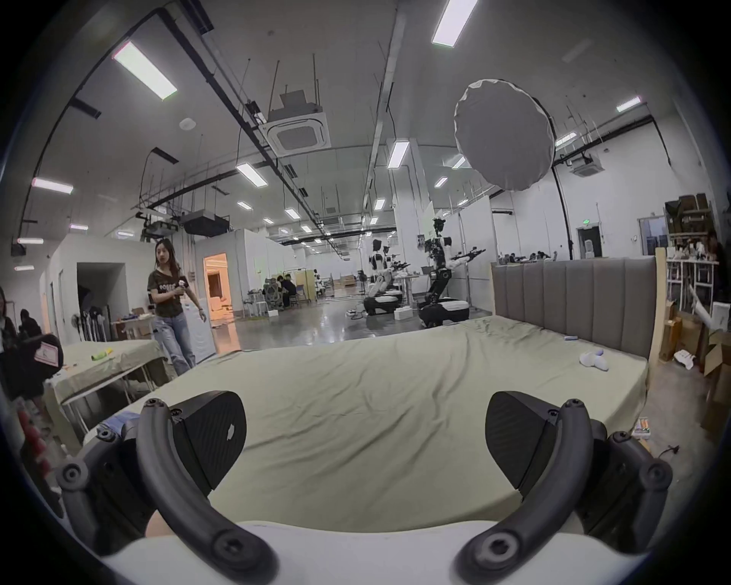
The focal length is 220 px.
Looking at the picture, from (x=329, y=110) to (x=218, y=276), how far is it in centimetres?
683.2

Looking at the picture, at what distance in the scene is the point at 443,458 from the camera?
33.9cm

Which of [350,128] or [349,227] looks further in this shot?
[349,227]

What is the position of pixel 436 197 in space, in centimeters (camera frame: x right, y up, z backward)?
(323.9, 433.9, -890.6)

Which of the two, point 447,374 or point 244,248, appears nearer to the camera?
point 447,374

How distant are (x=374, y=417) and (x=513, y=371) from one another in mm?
500

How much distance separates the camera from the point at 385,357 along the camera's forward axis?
3.188 feet

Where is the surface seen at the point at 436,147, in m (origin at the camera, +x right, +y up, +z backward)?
(2.665, 5.475, -6.680)

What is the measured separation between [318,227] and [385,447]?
347.98 inches

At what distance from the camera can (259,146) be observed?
333.3cm

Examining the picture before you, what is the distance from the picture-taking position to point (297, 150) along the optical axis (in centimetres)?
330.1

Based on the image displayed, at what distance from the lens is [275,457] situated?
37.4 centimetres

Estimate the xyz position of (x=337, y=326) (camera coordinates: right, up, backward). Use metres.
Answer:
(-0.524, -0.619, -4.008)

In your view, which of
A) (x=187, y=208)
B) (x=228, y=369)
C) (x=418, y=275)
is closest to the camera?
(x=228, y=369)

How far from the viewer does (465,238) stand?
3.531m

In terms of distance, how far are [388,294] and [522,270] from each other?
392.7 cm

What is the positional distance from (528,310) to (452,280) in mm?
3517

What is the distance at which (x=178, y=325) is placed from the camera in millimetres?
2090

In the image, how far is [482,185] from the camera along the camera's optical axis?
8354mm

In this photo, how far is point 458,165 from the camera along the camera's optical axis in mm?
7296

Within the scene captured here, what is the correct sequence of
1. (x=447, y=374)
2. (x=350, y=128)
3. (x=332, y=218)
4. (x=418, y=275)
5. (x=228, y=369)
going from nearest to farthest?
(x=447, y=374)
(x=228, y=369)
(x=418, y=275)
(x=350, y=128)
(x=332, y=218)

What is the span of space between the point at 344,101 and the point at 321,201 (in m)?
4.929

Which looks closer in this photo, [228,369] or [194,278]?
[228,369]
